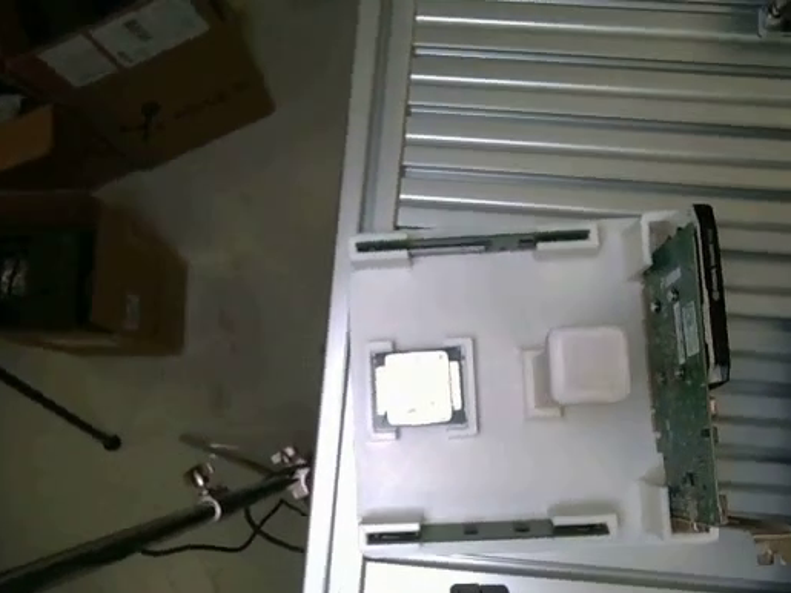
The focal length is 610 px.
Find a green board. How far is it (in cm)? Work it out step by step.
Location: (673, 288)
Edges: (667, 242), (694, 531)
Apparent span = √((694 - 667)² + (531 - 242)²) = 290 px
Real span ≈ 15.1 cm
Distance from the camera = focal length · real span / apparent span = 610 · 15.1 / 290 = 31.8 cm
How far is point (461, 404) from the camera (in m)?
0.35
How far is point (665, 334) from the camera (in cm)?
32.5
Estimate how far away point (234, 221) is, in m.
1.27
